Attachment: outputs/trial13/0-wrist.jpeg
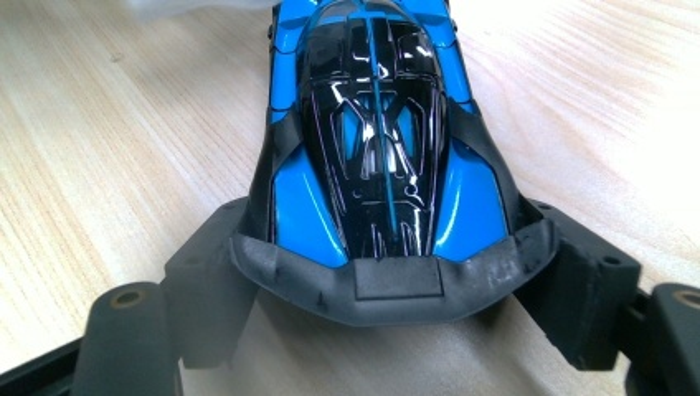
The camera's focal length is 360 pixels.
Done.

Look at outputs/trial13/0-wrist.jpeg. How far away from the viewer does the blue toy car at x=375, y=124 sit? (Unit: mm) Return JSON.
{"result_mm": 92}
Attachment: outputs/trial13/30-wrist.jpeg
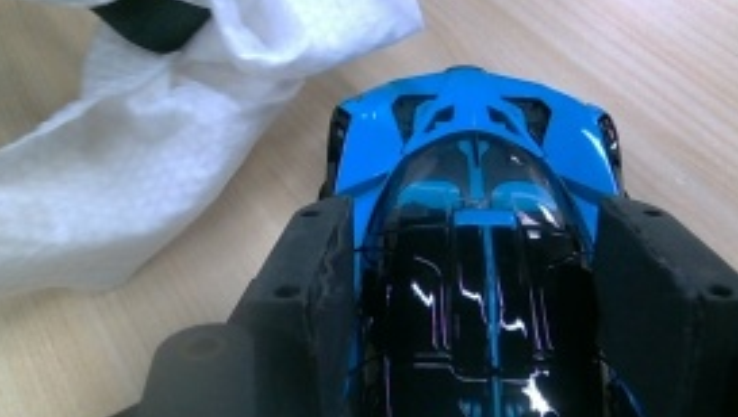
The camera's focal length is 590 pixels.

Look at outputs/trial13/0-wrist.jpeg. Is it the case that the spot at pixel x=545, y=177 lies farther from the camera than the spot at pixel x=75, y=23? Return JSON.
{"result": false}
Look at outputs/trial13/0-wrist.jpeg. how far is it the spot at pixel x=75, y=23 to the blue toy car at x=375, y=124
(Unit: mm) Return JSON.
{"result_mm": 168}
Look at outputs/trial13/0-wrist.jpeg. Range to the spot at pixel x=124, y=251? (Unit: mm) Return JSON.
{"result_mm": 108}
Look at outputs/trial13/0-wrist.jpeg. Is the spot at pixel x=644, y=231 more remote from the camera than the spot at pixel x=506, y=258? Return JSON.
{"result": true}
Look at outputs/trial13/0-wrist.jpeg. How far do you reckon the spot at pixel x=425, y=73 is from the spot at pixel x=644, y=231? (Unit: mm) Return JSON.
{"result_mm": 84}
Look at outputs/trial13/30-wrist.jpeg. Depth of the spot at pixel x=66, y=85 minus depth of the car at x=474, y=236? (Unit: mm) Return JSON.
{"result_mm": 83}
